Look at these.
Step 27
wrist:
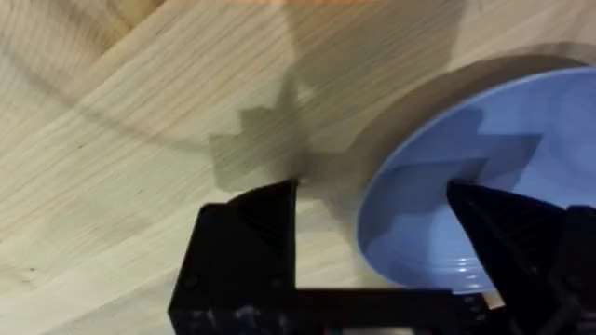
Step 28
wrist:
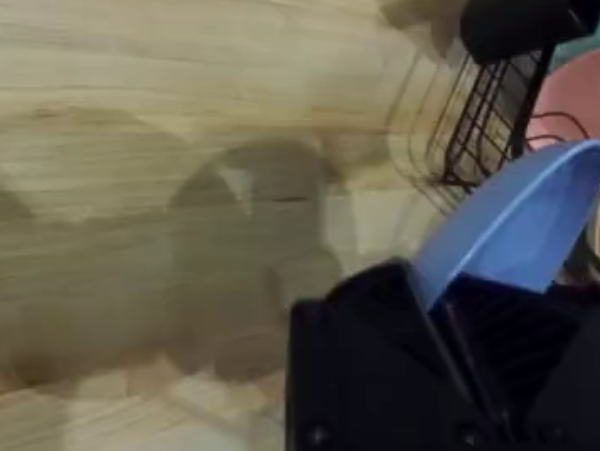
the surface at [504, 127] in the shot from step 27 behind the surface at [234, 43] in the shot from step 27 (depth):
3 cm
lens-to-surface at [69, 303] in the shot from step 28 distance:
34 cm
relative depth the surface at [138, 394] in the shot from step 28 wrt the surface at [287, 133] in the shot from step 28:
-7 cm
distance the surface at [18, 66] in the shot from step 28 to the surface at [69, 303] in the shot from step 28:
13 cm
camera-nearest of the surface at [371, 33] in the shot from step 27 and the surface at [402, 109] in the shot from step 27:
the surface at [371, 33] in the shot from step 27
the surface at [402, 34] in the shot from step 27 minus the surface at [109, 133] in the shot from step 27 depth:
-2 cm
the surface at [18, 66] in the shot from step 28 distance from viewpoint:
32 cm
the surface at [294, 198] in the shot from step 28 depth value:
44 cm
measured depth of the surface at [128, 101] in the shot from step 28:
36 cm
